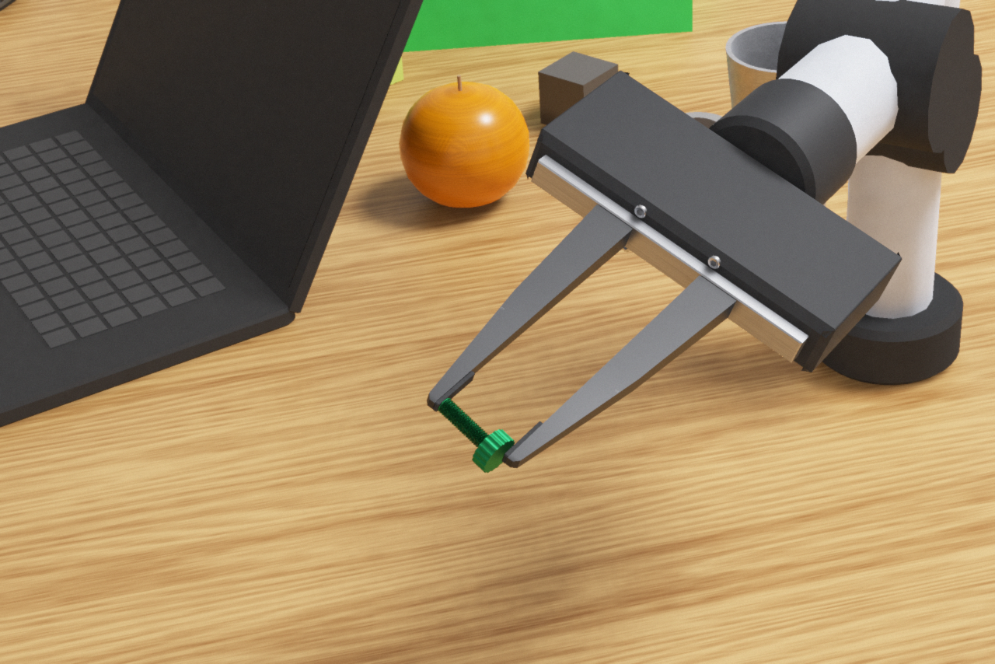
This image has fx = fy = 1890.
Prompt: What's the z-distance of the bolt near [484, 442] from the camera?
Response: About 0.615 metres

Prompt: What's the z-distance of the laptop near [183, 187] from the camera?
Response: About 1.240 metres

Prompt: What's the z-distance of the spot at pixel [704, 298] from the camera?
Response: About 0.690 metres

